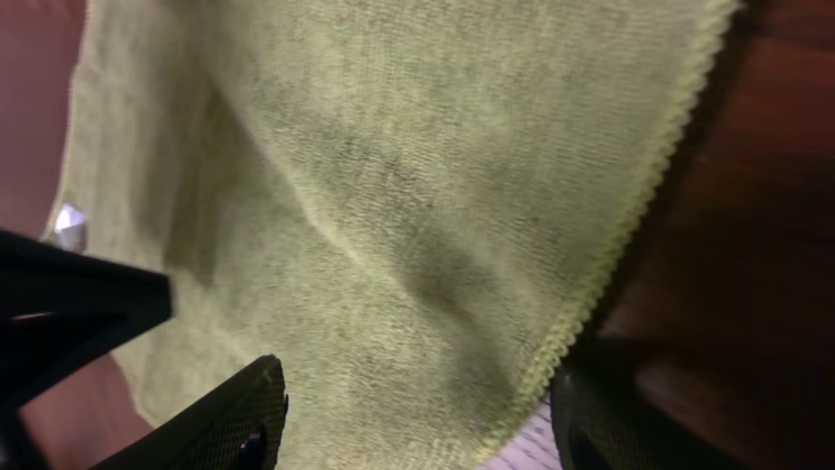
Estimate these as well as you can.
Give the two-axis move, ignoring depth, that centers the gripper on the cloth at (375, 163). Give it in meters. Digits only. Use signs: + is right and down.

[-0.011, -0.040]

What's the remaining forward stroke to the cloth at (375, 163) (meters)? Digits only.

0.043

